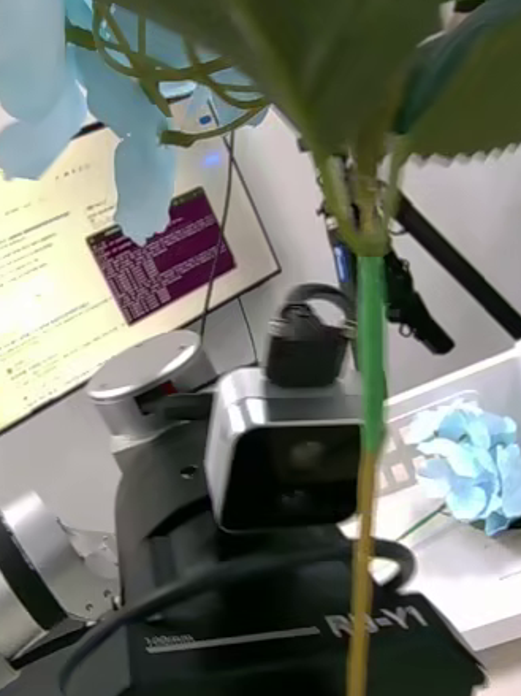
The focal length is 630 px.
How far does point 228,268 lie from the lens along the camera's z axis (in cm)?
195.9

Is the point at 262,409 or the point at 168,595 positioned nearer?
the point at 262,409

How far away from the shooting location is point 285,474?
0.16m

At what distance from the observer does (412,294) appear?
102.2 cm

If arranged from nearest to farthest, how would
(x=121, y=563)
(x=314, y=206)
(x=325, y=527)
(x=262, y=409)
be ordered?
(x=262, y=409), (x=325, y=527), (x=121, y=563), (x=314, y=206)

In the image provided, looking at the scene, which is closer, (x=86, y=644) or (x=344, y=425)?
(x=344, y=425)

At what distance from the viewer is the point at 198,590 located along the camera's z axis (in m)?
0.17

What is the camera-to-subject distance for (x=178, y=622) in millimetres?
172

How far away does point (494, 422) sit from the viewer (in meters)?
0.60

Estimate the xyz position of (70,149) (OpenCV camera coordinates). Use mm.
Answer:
(-509, -530, 1662)

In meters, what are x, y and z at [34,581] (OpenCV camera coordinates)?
(-0.109, 0.112, 0.294)

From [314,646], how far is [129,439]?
16.2cm

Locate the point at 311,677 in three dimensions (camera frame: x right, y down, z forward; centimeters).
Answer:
(1.3, 8.6, 16.0)

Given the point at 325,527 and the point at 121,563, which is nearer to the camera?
the point at 325,527

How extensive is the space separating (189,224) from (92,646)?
174.5cm

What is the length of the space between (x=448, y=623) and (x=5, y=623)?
0.21m

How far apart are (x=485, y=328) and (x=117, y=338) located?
1248 mm

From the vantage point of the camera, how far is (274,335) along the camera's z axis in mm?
154

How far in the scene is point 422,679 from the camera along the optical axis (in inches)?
6.76

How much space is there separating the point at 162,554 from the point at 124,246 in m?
1.63

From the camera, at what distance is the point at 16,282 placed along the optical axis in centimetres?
159.6

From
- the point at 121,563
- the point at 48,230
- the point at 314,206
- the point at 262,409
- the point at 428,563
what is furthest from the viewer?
the point at 314,206

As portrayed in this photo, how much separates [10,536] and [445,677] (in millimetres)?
215
